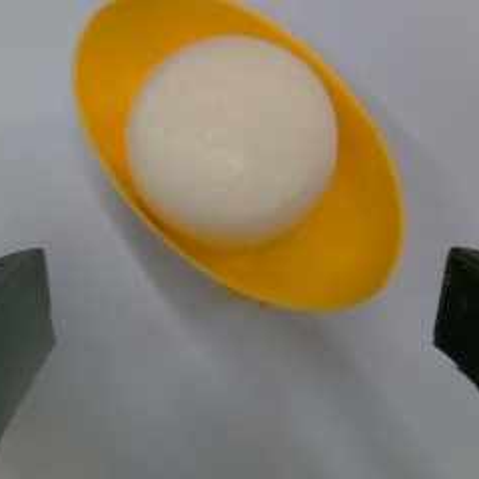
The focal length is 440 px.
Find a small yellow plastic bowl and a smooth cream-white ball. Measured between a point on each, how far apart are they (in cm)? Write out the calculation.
Small yellow plastic bowl: at (320, 270), depth ≈ 14.6 cm
Smooth cream-white ball: at (230, 134), depth ≈ 13.3 cm
Difference across the image ≈ 5.3 cm
Depth difference = 14.6 - 13.3 = 1.3 cm
Distance = sqrt(difference across the image^2 + depth difference^2) = sqrt(5.3^2 + 1.3^2) = 5.5 cm
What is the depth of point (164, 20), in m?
0.154
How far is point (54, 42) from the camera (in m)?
0.210
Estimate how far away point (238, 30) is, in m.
0.148
